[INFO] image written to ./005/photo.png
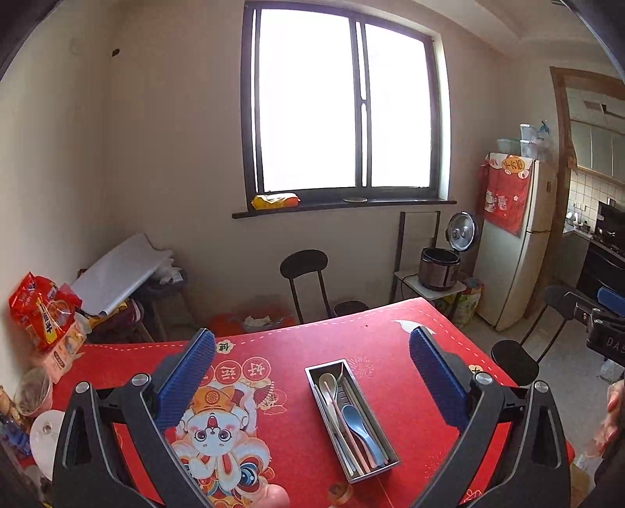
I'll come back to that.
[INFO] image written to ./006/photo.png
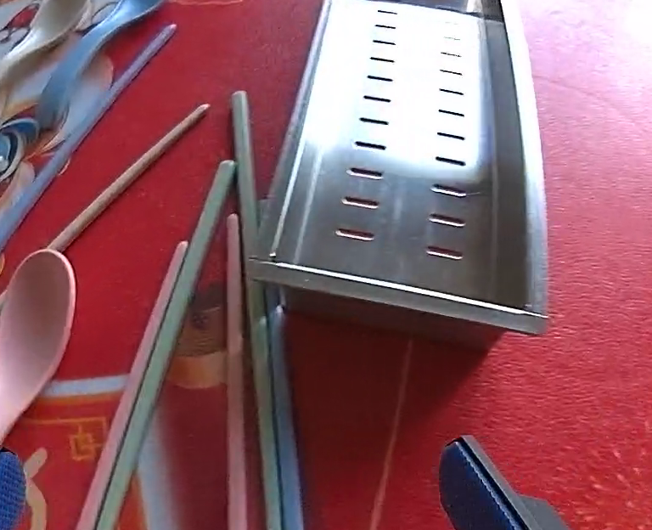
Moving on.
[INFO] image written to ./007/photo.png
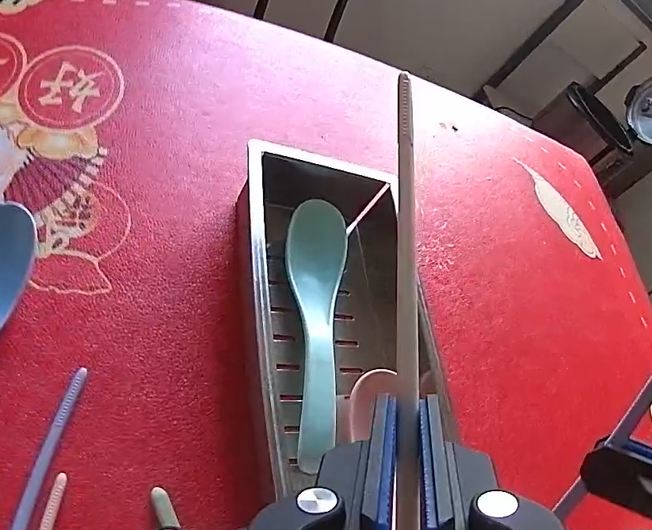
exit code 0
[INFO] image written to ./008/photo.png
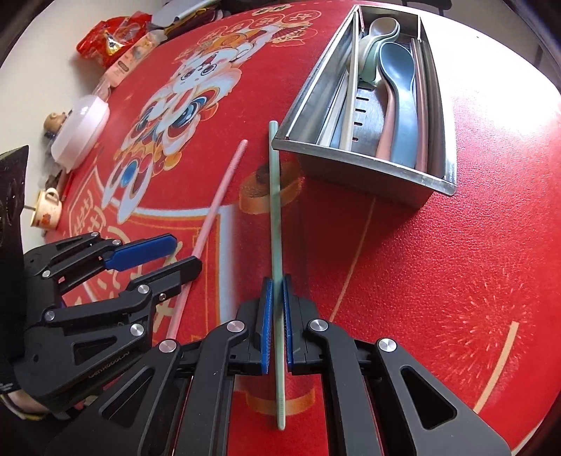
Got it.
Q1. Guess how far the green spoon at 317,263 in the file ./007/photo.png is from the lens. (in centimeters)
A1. 27 cm.

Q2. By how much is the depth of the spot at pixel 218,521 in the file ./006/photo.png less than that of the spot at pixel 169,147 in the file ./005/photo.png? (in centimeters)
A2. 83 cm.

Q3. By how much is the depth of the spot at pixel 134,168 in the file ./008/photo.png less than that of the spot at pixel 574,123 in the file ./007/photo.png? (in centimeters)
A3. 88 cm.

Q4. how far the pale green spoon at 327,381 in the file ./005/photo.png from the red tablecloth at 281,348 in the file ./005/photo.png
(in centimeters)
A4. 18 cm.

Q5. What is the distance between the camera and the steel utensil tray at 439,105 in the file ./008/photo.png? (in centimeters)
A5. 9 cm.

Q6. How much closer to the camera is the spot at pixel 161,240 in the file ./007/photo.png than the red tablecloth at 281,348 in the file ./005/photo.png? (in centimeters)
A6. 37 cm.

